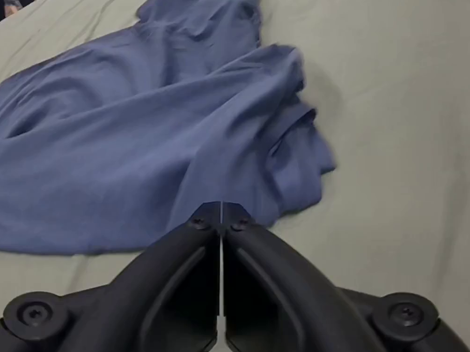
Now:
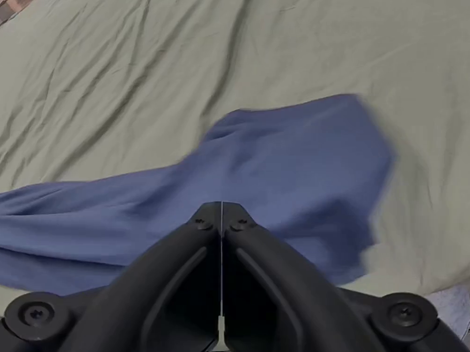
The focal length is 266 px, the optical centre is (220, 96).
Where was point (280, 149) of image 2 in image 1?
hidden
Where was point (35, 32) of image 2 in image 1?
out of view
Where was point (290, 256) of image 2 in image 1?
on the gripper
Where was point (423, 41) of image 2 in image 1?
[416, 71]
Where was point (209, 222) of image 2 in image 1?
on the gripper
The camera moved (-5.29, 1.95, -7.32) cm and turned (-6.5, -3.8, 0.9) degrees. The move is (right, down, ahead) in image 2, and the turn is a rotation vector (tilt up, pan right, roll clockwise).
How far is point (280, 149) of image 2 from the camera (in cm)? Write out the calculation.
Same point in image 1: hidden, so can't triangulate
Estimated depth ≈ 23.2 cm
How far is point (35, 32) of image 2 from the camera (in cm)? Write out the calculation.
Same point in image 1: out of view, so can't triangulate
Estimated depth ≈ 68.4 cm
